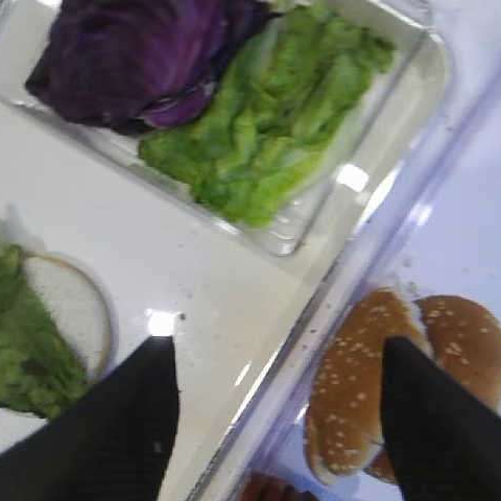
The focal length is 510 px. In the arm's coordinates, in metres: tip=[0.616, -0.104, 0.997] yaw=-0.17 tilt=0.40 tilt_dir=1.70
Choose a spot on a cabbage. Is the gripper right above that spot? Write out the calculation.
Cabbage: at (129, 67)
Where the gripper would land: (314, 295)
Offset right in the picture ~ -0.091 m
Offset up in the picture ~ 0.117 m
Picture right, in the arm's axes = (cos(yaw), sin(yaw)) = (cos(-0.17), sin(-0.17)) = (0.986, -0.169)
Picture up, in the arm's axes = (-sin(yaw), cos(yaw)) = (0.169, 0.986)
Move = offset right * picture right + offset up * picture up = -0.091 * (0.986, -0.169) + 0.117 * (0.169, 0.986) = (-0.070, 0.131) m
Target = tip + move = (0.616, -0.104) + (-0.070, 0.131) = (0.546, 0.027) m
Distance to move = sqrt((-0.070)**2 + 0.131**2) = 0.149 m
Lined up (within 0.02 m)? 0.149 >= 0.02, so no
